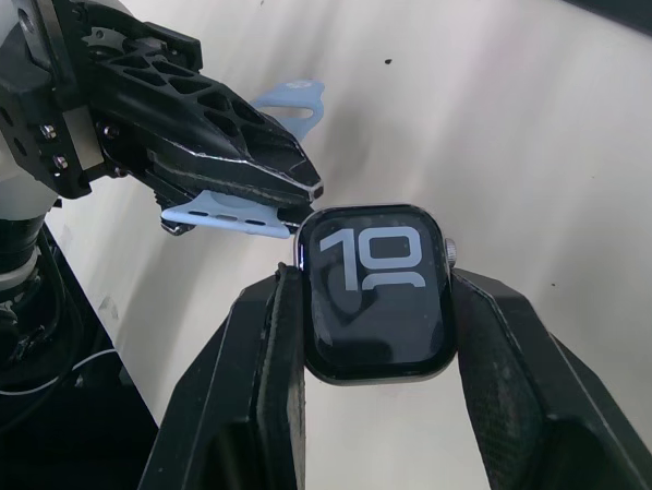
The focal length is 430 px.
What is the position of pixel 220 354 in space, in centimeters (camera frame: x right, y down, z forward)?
(-1.6, 1.6, 6.5)

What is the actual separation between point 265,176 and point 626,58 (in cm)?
11.9

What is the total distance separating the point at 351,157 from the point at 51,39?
12.5 centimetres

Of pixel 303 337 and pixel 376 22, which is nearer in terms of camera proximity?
pixel 303 337

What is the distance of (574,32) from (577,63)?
0.040 feet

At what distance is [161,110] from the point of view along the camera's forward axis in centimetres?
11.0

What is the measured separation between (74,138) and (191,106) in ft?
0.13

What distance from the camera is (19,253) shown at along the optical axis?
23.4 centimetres

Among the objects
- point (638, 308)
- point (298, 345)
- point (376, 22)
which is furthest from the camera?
point (376, 22)

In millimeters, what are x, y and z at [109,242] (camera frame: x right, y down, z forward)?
(-188, -2, 371)

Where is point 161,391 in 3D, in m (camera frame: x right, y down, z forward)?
(-0.106, 0.094, 0.277)

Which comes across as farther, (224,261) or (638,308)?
(224,261)

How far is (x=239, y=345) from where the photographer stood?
0.220 feet

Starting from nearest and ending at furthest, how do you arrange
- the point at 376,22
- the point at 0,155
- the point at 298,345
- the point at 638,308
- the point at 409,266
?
1. the point at 298,345
2. the point at 409,266
3. the point at 638,308
4. the point at 0,155
5. the point at 376,22

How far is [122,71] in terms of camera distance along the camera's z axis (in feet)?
0.38

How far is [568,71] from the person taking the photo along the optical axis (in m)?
0.14

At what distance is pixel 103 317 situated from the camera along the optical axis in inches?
14.03

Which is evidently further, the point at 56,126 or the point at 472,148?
the point at 472,148

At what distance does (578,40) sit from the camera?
0.14 m

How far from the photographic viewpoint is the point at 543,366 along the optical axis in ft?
0.20

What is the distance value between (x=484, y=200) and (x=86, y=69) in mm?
132

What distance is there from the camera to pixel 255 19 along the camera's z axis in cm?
27.6

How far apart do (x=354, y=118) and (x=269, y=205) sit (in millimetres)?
111
